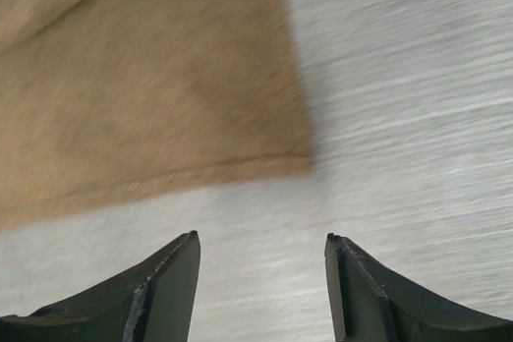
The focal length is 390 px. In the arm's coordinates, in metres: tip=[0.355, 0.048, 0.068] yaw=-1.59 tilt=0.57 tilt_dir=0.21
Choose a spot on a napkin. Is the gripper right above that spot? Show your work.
Napkin: pixel (122, 90)
Where the gripper would land: (280, 199)
Error right in the picture ≈ -0.078 m
Error up in the picture ≈ 0.055 m
Picture right, in the arm's axes = (cos(yaw), sin(yaw)) = (cos(-1.59), sin(-1.59)) = (-0.019, -1.000)
Picture up, in the arm's axes = (-sin(yaw), cos(yaw)) = (1.000, -0.019)
Move = error right * picture right + error up * picture up = -0.078 * (-0.019, -1.000) + 0.055 * (1.000, -0.019) = (0.056, 0.077) m
Target = tip + move = (0.355, 0.048) + (0.056, 0.077) = (0.411, 0.125) m
Distance to move = sqrt(0.056^2 + 0.077^2) = 0.095 m
Lined up (within 0.02 m)? 0.095 >= 0.02, so no
